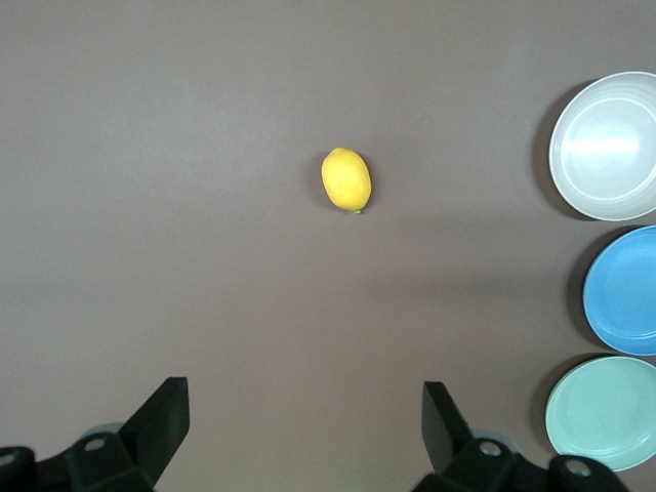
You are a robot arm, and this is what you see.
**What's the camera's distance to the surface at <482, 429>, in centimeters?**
around 64.4 cm

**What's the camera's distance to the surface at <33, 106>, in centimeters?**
around 56.5 cm

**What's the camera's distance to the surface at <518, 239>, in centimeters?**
around 58.6 cm

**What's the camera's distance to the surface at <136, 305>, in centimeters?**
around 61.8 cm

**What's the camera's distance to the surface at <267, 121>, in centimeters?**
around 56.3 cm

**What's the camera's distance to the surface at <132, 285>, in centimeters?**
around 61.2 cm

